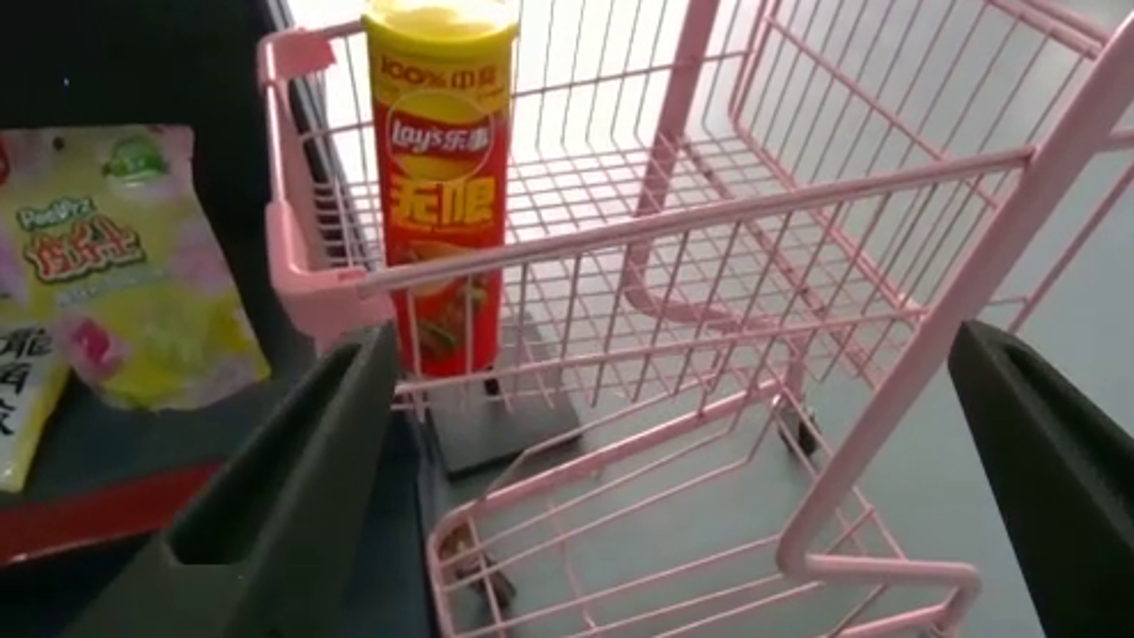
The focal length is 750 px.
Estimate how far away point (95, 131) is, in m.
0.478
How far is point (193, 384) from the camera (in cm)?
56.2
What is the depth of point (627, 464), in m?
1.171
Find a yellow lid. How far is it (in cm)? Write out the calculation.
Position in the image: (435, 19)
Edge pixels: (363, 21), (517, 21)
Span in pixels = 517 - 363 = 154 px
Actual span ≈ 6.6 cm
Depth = focal length · actual span / span in pixels = 750 · 6.6 / 154 = 32.1 cm
